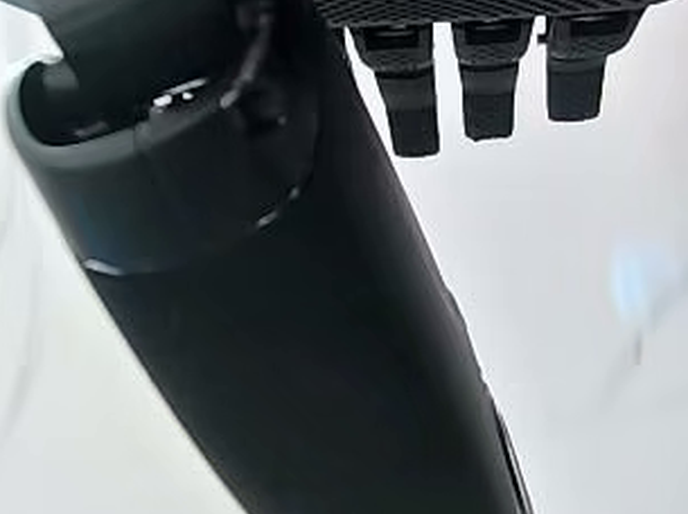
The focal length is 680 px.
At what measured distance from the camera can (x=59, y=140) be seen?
6.3 centimetres

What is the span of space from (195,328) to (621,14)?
83 millimetres

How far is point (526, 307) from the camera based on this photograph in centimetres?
56.3

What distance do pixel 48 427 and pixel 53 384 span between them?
0.055m

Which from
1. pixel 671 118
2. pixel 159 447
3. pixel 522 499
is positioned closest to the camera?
pixel 522 499

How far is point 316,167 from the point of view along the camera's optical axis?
0.062 meters

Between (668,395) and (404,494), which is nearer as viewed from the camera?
(404,494)

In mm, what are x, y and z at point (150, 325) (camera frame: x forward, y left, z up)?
(68, 18, -6)

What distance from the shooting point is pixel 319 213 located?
63 millimetres

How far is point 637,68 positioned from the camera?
494 millimetres

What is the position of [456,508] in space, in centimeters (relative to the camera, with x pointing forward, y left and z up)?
(8.0, -1.3, -2.9)

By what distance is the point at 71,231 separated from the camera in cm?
6.5

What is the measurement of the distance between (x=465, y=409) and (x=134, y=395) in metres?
0.727

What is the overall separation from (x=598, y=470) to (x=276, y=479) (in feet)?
1.749

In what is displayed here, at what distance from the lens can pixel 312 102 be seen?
60 mm

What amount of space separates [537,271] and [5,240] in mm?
626

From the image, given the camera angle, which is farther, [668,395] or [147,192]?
[668,395]

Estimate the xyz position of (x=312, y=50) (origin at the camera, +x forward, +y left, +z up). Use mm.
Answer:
(60, 3, 19)

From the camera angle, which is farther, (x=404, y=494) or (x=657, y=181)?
(x=657, y=181)

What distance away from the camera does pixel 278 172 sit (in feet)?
0.199

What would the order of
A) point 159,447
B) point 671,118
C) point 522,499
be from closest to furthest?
1. point 522,499
2. point 671,118
3. point 159,447

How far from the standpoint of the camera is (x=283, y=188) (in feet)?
0.201

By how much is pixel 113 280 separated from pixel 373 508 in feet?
0.125
